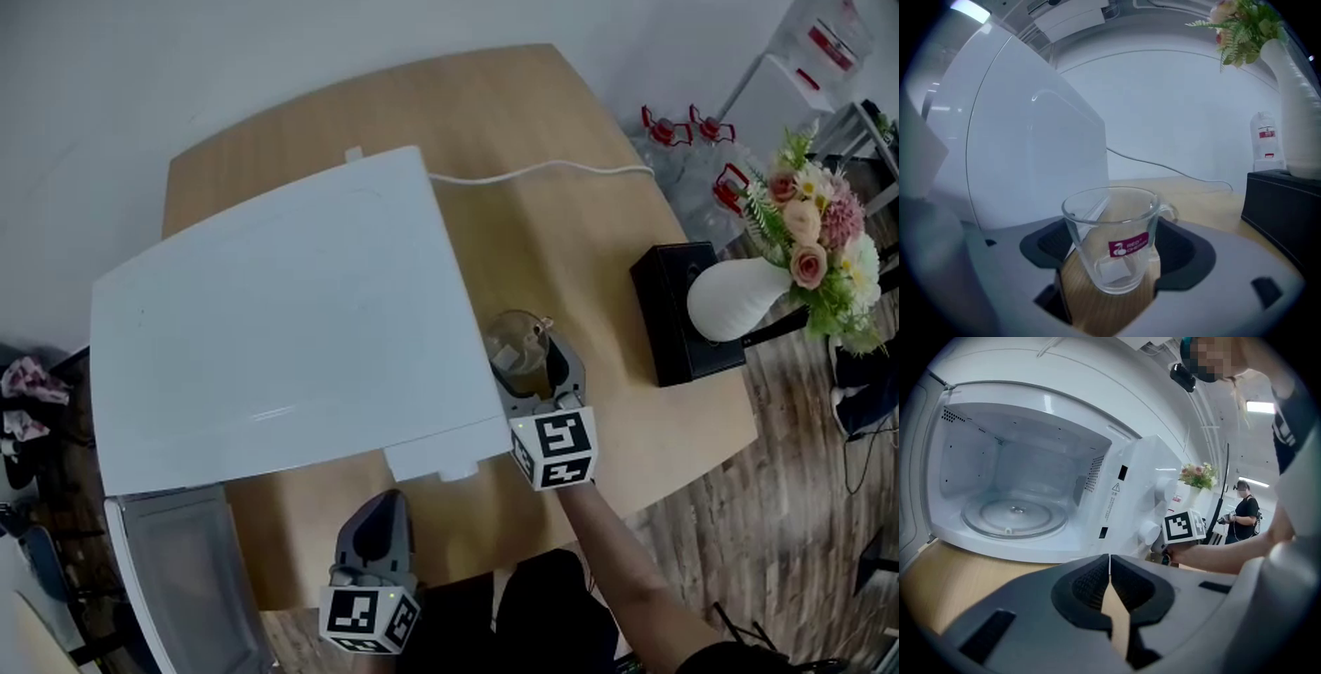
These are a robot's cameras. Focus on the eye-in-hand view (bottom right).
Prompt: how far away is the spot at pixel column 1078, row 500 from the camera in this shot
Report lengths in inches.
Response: 8.8

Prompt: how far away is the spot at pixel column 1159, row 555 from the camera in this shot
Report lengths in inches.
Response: 8.2

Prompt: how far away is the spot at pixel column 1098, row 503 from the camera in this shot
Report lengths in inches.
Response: 5.8

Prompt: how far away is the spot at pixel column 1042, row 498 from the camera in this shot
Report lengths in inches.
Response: 12.7

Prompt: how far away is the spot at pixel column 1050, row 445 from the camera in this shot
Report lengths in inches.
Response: 9.8

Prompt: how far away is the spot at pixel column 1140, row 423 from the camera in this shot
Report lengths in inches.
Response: 39.7

